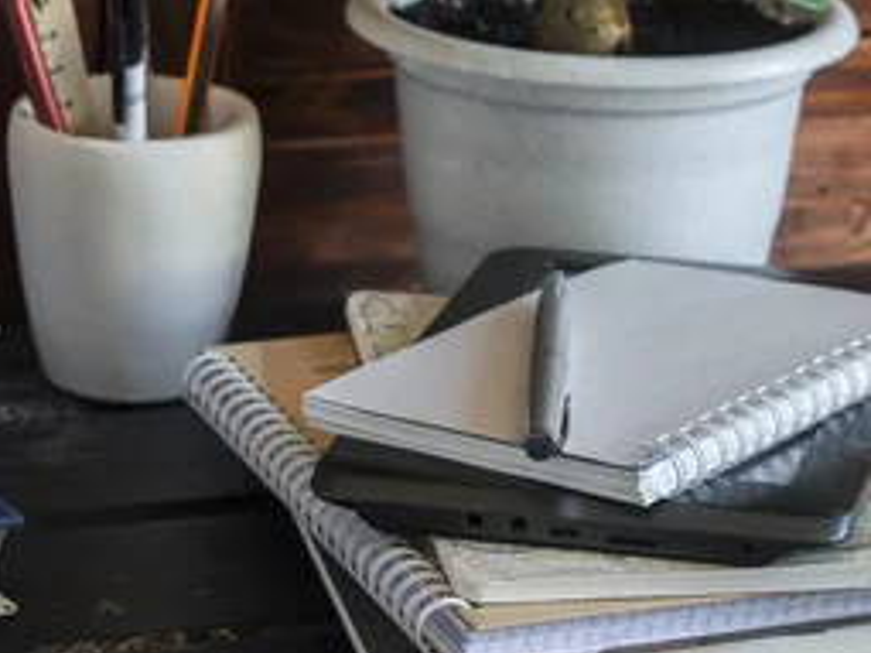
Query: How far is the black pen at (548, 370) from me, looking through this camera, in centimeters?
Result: About 116.6 centimeters.
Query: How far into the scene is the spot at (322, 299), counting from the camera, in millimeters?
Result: Around 1468 millimeters.
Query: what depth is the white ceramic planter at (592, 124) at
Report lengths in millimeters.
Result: That's 1313 millimeters.
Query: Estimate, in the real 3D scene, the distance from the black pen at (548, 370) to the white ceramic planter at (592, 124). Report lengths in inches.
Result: Around 6.4 inches, point to point.
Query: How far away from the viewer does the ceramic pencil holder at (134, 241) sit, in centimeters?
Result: Close to 132.8 centimeters.
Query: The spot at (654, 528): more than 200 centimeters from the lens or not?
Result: no
